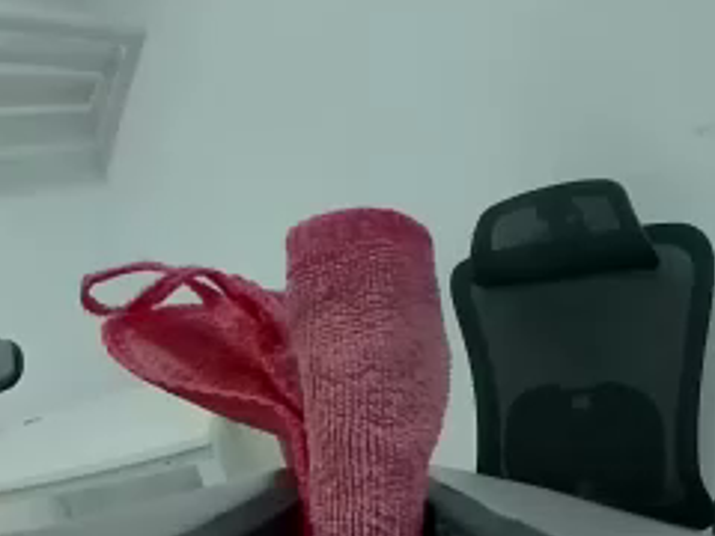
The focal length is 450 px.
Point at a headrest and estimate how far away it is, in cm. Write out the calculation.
Pixel: (579, 227)
Edges: (471, 241), (640, 222)
Apparent size = √((640 - 471)² + (241 - 222)²) = 170 px
Physical size ≈ 31.4 cm
Distance = focal length · physical size / apparent size = 450 · 31.4 / 170 = 83.1 cm
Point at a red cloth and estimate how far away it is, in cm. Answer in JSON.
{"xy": [332, 364], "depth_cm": 8.2}
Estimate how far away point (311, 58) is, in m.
1.17
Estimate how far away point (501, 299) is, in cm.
92.6
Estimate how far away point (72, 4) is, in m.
1.65
